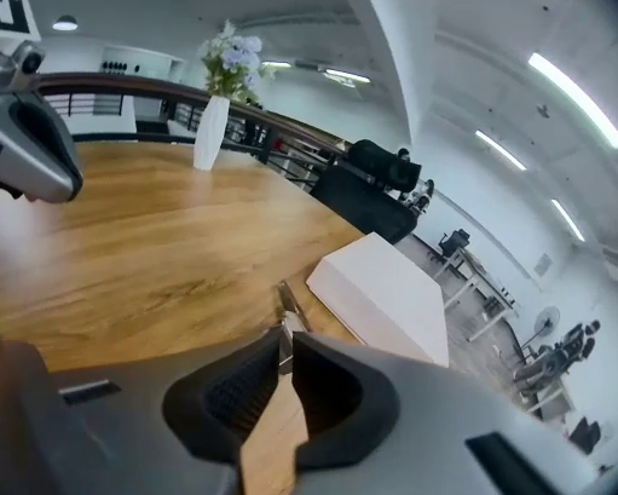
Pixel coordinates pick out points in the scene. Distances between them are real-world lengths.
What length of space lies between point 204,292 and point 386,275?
0.298 meters

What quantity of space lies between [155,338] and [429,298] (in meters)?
0.457

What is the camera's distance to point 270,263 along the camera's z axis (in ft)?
0.964

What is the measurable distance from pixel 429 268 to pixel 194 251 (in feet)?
14.033

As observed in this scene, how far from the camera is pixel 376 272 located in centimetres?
31.5

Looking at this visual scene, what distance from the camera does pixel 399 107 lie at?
240.8cm

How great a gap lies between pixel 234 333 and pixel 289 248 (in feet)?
0.672

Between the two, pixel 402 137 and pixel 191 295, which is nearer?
pixel 191 295

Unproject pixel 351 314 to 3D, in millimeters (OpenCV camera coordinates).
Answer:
(61, 94, 252)

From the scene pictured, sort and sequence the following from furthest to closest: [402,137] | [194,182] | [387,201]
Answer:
[402,137], [387,201], [194,182]

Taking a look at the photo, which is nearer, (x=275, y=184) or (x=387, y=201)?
(x=275, y=184)

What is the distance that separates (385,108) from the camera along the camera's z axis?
13.000ft

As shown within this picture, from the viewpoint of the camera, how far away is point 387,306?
245 millimetres

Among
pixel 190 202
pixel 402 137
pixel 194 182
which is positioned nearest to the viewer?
pixel 190 202

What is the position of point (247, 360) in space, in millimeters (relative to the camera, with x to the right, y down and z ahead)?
(-26, 50, 70)

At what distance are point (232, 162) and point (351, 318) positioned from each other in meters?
0.664

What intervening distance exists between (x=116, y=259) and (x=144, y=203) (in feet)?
0.458

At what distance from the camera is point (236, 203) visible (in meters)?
0.390

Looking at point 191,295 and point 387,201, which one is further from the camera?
point 387,201

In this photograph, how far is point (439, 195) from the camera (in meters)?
4.183

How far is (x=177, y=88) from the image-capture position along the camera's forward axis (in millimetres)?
441

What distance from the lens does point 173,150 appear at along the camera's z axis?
1.527ft

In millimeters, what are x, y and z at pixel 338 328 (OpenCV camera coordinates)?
(44, 117, 255)
